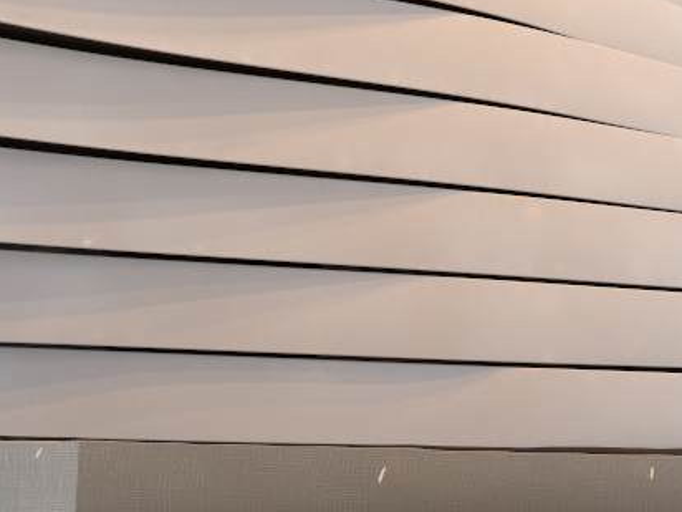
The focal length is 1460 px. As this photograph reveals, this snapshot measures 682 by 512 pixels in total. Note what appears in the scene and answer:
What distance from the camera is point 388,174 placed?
2.92 metres

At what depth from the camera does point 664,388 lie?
10.3ft

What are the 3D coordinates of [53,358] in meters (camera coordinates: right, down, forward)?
(-0.54, 0.20, 2.85)

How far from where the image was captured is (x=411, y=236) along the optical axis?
2.96m

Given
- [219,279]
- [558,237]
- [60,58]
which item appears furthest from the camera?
[558,237]

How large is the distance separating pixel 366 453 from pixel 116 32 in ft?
3.15

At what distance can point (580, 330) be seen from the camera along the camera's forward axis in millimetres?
3100

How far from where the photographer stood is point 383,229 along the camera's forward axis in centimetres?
294

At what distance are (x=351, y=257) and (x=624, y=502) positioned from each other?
783 millimetres

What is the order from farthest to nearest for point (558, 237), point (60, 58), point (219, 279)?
1. point (558, 237)
2. point (219, 279)
3. point (60, 58)

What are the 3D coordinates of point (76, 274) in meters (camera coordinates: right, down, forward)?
(-0.49, 0.03, 2.81)

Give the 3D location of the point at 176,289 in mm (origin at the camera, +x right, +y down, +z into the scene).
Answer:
(-314, 64, 2863)

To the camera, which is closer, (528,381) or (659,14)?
(528,381)

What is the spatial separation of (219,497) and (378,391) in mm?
377

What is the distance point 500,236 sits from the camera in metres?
3.03

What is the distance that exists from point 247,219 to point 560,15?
863mm

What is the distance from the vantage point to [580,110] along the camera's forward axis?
3179mm

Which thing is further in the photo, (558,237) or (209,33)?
(558,237)

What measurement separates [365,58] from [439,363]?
707 mm

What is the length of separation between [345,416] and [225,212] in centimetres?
48

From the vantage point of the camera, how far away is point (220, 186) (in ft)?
9.35

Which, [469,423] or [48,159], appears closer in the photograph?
[48,159]

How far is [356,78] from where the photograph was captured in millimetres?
2872
